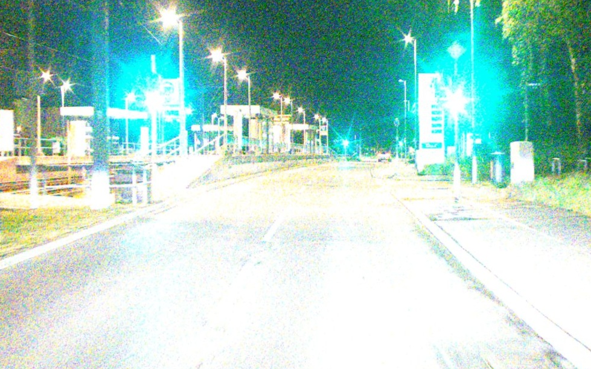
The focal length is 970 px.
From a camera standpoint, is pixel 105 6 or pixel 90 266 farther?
pixel 105 6

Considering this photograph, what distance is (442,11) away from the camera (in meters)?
51.0

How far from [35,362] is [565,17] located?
91.2 ft

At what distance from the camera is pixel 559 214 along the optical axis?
17.9 meters

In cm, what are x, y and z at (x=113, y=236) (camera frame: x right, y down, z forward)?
(-279, 75, 1525)

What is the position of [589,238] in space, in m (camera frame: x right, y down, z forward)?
(4.25, 0.75, 13.92)

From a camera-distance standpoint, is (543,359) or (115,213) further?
(115,213)

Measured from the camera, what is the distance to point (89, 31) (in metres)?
19.6

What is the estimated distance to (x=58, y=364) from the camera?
6.67 m

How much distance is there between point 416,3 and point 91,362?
146 ft

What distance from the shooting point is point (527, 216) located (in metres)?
17.8

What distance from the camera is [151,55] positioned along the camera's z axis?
26.3 metres

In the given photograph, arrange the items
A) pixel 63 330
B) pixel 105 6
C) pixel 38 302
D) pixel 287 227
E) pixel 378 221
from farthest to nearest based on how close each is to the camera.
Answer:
1. pixel 105 6
2. pixel 378 221
3. pixel 287 227
4. pixel 38 302
5. pixel 63 330

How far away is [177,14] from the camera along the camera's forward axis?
3060 centimetres

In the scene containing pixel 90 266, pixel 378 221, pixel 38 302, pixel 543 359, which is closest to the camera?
pixel 543 359

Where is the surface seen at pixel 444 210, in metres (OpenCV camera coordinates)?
(3.10, 0.51, 20.15)

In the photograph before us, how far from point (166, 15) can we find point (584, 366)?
83.8 ft

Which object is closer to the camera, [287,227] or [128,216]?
[287,227]

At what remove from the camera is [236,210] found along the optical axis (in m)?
21.1

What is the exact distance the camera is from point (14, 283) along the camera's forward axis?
33.2ft

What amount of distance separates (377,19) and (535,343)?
141ft

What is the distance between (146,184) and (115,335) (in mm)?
15039

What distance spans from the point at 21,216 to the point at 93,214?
1.44 metres
